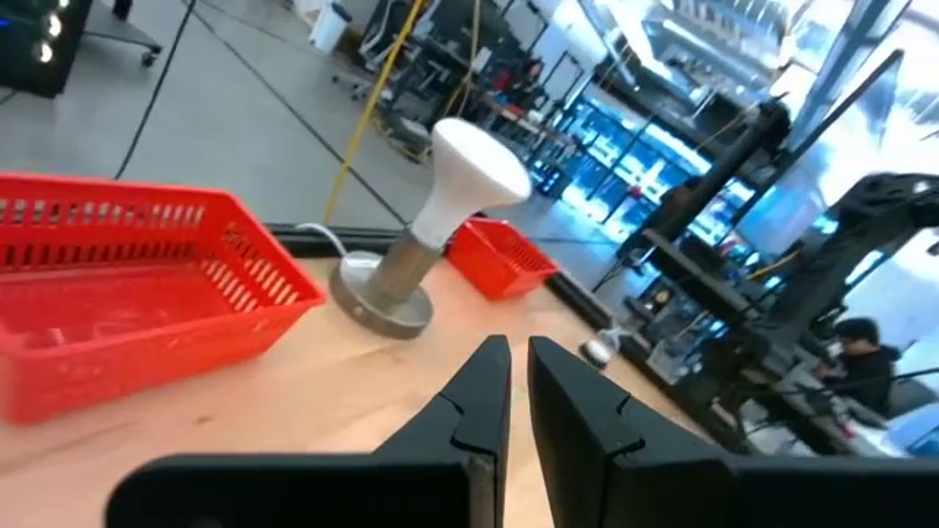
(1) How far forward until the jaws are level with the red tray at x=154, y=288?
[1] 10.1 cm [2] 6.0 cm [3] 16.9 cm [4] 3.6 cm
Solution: 3
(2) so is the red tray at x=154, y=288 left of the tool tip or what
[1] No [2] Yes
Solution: 2
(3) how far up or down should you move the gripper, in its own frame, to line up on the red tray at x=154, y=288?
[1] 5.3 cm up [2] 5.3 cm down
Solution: 2
